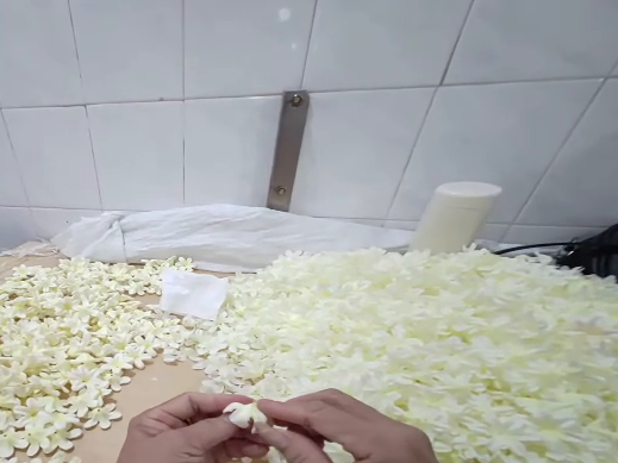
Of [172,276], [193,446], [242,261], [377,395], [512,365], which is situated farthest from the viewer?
[242,261]

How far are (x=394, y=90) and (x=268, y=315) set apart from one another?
0.38m

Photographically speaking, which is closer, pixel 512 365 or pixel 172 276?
pixel 512 365

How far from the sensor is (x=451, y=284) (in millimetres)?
425

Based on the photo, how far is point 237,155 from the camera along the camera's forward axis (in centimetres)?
59.2

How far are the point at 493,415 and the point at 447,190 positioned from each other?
335mm

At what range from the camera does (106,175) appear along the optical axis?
596mm

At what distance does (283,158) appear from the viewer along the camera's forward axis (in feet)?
1.95

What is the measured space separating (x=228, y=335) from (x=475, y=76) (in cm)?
46.2

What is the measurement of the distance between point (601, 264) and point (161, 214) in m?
0.53

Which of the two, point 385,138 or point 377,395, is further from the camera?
point 385,138

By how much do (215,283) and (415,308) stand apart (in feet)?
0.65

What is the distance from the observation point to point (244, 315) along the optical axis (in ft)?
1.36

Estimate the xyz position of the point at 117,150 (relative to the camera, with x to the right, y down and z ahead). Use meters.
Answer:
(-0.285, -0.175, 0.578)

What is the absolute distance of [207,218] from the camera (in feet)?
1.89

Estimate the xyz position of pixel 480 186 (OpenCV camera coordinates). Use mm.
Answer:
(174, -54, 548)

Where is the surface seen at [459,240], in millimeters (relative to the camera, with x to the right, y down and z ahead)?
(164, 22, 544)

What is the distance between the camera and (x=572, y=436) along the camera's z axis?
0.27 m

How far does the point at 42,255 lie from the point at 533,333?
25.07 inches

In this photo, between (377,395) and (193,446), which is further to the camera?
(377,395)

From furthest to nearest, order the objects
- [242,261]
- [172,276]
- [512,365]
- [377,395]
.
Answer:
[242,261]
[172,276]
[512,365]
[377,395]

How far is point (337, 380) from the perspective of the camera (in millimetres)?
303

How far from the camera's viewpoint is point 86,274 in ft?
1.53
